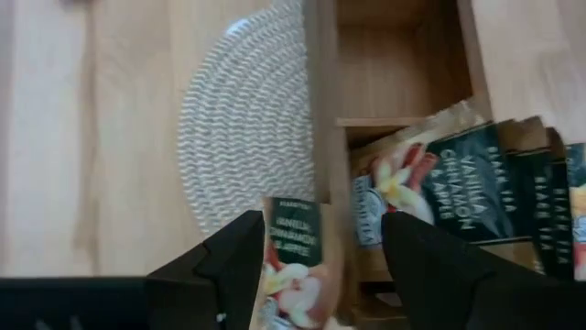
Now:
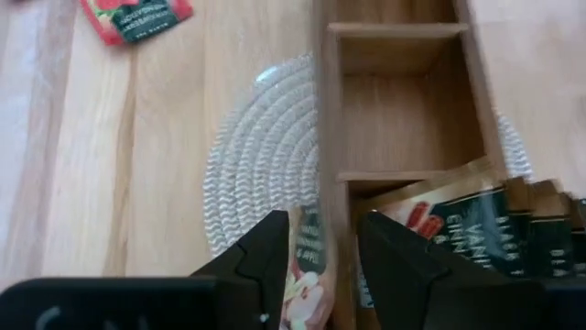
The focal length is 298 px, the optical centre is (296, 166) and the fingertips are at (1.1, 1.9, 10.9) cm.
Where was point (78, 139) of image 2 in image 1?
[33, 99]
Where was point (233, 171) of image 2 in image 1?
[209, 128]
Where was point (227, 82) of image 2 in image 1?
[196, 35]
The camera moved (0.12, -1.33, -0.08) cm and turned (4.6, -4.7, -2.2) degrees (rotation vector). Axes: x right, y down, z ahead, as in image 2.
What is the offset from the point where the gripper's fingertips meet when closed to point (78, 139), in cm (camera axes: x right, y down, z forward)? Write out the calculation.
Match in image 1: (33, 99)
Lens distortion: small
With the camera's turn undone = (33, 99) rotated by (-4.6, 4.7, 2.2) degrees = (79, 118)
Parallax in y = 118 - 139 = -21 px
Pixels from centre = 118 - 166 = -48 px
Depth = (focal length · move down - pixels from centre · move ahead) / parallax = (298 · (-1.33) - (-48) · (-0.08)) / (-21) = (-396.34 - 3.84) / (-21) = -400.18 / (-21) = 19.1 cm
Right of the camera ≈ -14.2 cm
Down from the camera ≈ -1.7 cm
Offset = (right, down, depth) - fingertips = (-14.2, -1.7, 19.1) - (1.1, 1.9, 10.9) = (-15.3, -3.6, 8.2) cm
Is that point where the fingertips would close? no
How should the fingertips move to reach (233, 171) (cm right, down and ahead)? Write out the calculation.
Match in image 1: (209, 128)
Lens distortion: small
With the camera's turn undone = (209, 128) rotated by (-4.6, 4.7, 2.2) degrees = (237, 150)
Parallax in y = 150 - 171 = -21 px
Pixels from centre = 150 - 166 = -16 px
Depth = (focal length · move down - pixels from centre · move ahead) / parallax = (298 · (-1.33) - (-16) · (-0.08)) / (-21) = (-396.34 - 1.28) / (-21) = -397.62 / (-21) = 18.9 cm
Right of the camera = (x - centre x) · depth / focal length = (233 - 296) · 18.9 / 298 = -4.0 cm
Down from the camera = (y - centre y) · depth / focal length = (171 - 166) · 18.9 / 298 = 0.3 cm
Offset = (right, down, depth) - fingertips = (-4.0, 0.3, 18.9) - (1.1, 1.9, 10.9) = (-5.1, -1.6, 8.0) cm
Is that point where the fingertips would close? no
